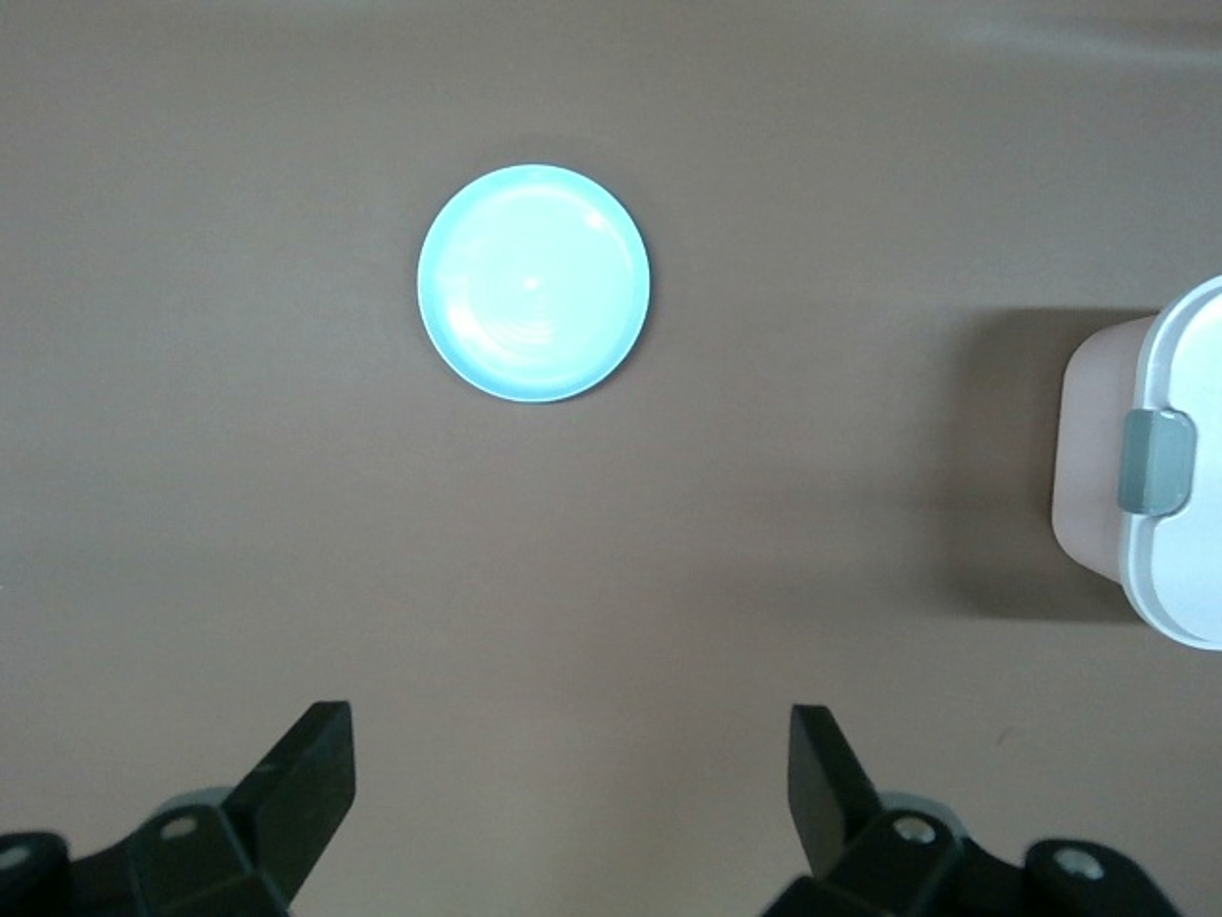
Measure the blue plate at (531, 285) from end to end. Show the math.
Real size ~ 18.6 cm
Opposite edges: (533, 165), (533, 402)
Apparent size = 402 - 165 = 237 px
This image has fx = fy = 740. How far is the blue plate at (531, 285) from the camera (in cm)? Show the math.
Depth = focal length * real size / apparent size = 740 * 18.6 / 237 = 58.1 cm
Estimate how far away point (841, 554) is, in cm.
61.7
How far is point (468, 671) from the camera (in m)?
0.637
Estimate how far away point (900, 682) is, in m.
0.626
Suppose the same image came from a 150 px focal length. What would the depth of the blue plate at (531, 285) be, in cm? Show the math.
Depth = focal length * real size / apparent size = 150 * 18.6 / 237 = 11.8 cm
